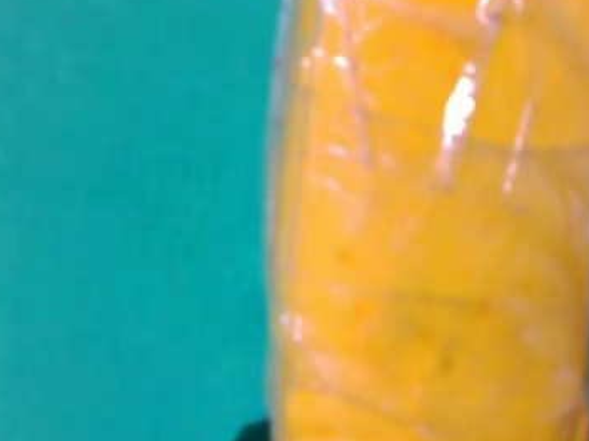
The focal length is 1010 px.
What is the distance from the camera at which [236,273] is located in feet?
0.373

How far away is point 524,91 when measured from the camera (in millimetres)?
91

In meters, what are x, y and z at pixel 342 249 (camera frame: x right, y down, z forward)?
(0.004, 0.003, 0.094)

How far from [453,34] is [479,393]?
33 mm

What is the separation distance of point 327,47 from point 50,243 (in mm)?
41

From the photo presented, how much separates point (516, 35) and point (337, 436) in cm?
4.0

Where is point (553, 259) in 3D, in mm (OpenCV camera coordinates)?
(24, 4, 93)

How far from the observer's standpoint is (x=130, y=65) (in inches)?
4.41

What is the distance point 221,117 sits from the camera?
112 mm

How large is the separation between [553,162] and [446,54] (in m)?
0.014

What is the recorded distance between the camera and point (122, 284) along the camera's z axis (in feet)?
0.377

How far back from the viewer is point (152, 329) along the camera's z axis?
0.115 metres

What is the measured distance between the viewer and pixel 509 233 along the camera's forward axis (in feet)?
0.301

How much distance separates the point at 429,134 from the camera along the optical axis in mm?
91

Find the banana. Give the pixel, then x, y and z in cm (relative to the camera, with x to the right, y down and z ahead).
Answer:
[451,263], at (1.4, 0.4, 9.2)
